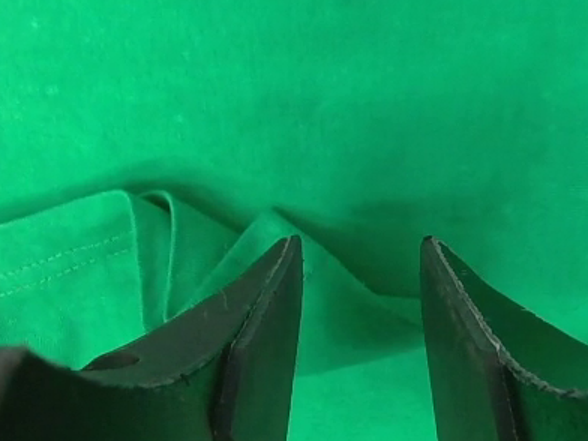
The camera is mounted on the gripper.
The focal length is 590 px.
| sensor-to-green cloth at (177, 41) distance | 6.2 in |
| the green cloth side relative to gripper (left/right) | left |
